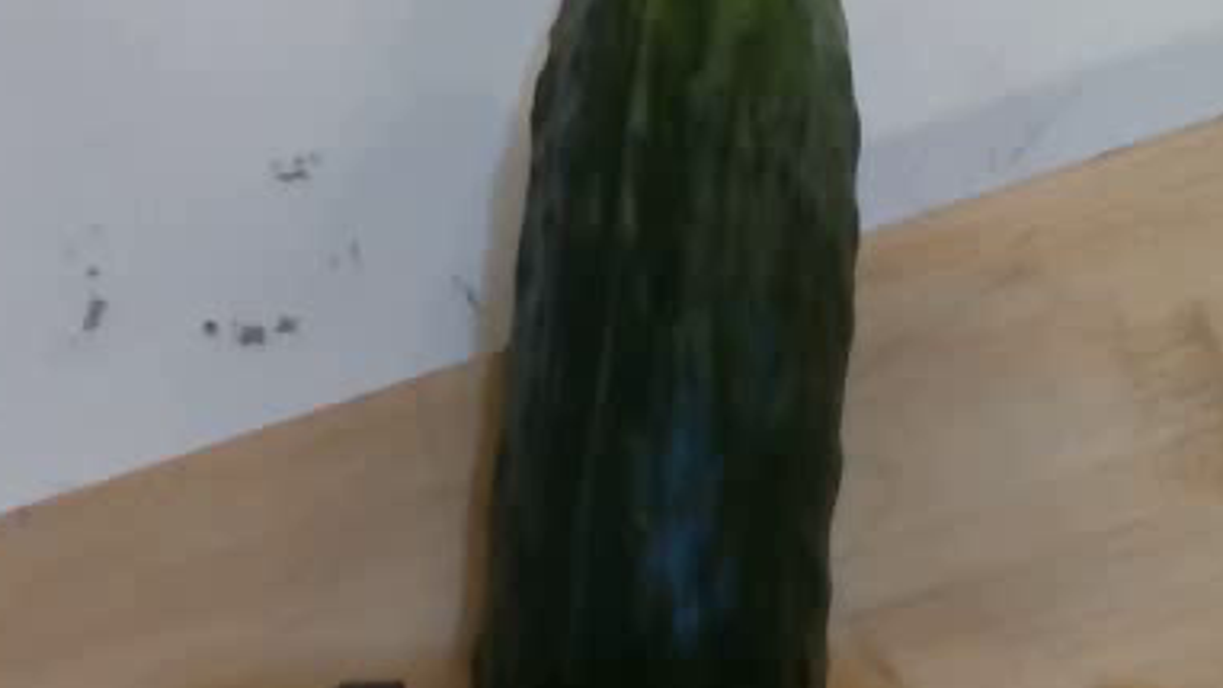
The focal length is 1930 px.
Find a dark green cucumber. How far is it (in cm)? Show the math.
Location: (648, 651)
Endpoints: (503, 415), (838, 446)
Apparent span = √((838 − 503)² + (446 − 415)²) = 336 px
True span ≈ 4.0 cm
Depth = focal length × true span ÷ apparent span = 1930 × 4.0 ÷ 336 = 23.0 cm
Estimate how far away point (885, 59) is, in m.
0.277
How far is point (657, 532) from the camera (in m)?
0.216
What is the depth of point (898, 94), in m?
0.276
